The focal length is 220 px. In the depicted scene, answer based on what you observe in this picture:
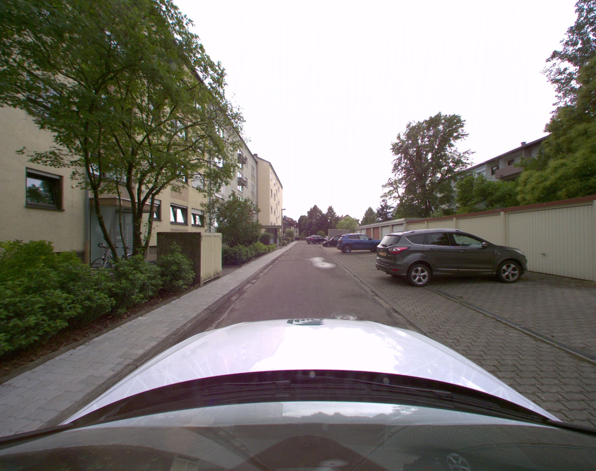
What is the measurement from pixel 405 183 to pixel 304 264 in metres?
31.8

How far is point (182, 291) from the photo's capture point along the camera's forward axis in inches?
219

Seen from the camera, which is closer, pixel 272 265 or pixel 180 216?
pixel 272 265

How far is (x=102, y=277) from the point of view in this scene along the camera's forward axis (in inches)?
139

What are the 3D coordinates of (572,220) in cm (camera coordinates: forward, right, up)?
(676, 818, 39)

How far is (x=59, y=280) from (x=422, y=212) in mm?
37880

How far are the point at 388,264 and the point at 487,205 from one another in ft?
46.4

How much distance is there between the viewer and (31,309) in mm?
2538

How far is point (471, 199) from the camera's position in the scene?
1818 cm

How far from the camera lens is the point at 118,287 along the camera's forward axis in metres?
3.76

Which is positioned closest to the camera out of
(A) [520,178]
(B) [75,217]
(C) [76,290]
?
(C) [76,290]

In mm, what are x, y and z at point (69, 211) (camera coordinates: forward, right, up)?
(7496, -7814, 747)

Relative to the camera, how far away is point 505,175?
30.4m

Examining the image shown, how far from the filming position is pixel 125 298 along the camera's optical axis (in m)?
3.86

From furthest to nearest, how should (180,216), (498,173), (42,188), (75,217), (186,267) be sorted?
1. (498,173)
2. (180,216)
3. (75,217)
4. (42,188)
5. (186,267)

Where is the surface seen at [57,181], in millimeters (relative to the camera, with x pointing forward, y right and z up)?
(7377, -8104, 1711)

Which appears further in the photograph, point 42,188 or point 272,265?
point 272,265

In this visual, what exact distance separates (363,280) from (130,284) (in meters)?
6.27

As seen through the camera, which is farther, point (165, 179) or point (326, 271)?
point (326, 271)

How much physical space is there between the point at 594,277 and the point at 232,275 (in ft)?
35.6

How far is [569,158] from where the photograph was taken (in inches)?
352

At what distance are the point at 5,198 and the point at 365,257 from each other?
599 inches

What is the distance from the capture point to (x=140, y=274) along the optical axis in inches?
174
